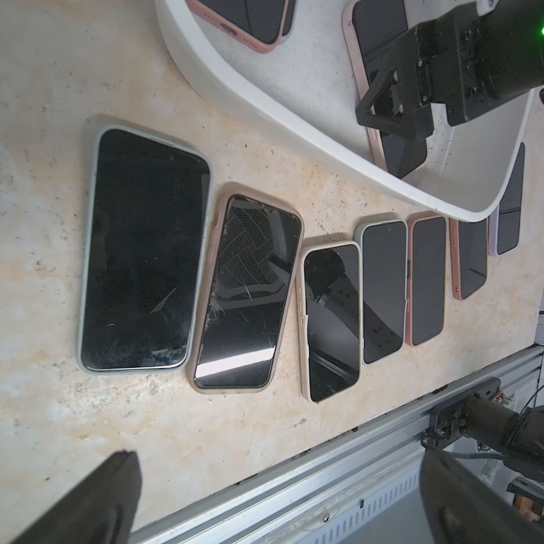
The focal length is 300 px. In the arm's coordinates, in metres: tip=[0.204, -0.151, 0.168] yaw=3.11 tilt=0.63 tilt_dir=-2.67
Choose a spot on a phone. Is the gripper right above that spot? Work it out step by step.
Phone: pixel (143, 244)
Going straight down, the gripper lands at: (157, 328)
Offset right in the image ≈ -0.006 m
Offset up in the image ≈ 0.056 m
Image right, in the arm's axes = (cos(yaw), sin(yaw)) = (cos(3.11), sin(3.11)) = (-1.000, 0.032)
Image up, in the arm's axes = (-sin(yaw), cos(yaw)) = (-0.032, -1.000)
Move = offset right × image right + offset up × image up = -0.006 × (-1.000, 0.032) + 0.056 × (-0.032, -1.000) = (0.004, -0.056) m
Goal = tip + move = (0.204, -0.151) + (0.004, -0.056) = (0.208, -0.207) m
Length of the move = √(0.004² + (-0.056)²) = 0.056 m
Lined up (within 0.02 m)? 0.056 ≥ 0.02, so no
